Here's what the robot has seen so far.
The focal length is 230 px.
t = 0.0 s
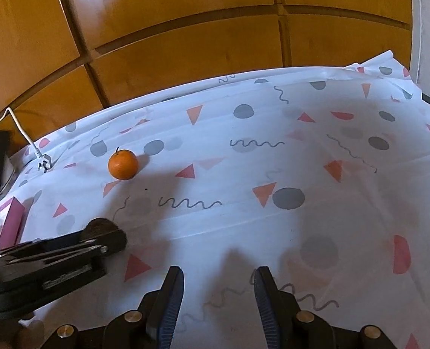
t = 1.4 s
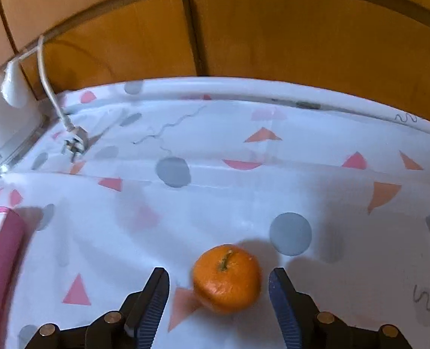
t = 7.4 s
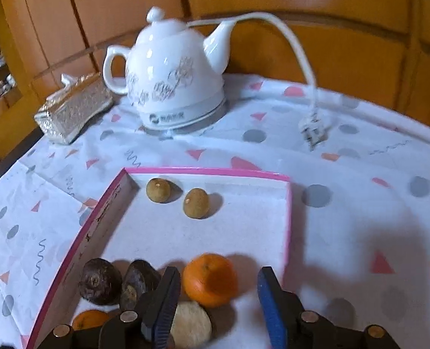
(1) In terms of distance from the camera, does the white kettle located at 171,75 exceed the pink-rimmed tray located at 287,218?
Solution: yes
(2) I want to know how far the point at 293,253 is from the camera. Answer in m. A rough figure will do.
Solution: 0.18 m
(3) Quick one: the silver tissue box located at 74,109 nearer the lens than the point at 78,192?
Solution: no
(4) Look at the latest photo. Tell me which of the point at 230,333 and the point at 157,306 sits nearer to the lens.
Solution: the point at 157,306
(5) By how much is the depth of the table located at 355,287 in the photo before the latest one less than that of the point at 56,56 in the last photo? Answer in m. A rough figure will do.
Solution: 0.53 m
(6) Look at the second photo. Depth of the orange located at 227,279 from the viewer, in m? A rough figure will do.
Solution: 0.11 m
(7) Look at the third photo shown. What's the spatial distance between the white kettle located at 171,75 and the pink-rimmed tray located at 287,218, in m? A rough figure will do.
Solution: 0.24 m
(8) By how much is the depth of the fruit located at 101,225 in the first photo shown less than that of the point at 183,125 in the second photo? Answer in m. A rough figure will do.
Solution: 0.04 m
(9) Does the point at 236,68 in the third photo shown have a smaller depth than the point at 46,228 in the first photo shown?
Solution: no
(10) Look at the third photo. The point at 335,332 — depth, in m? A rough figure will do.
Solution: 0.06 m
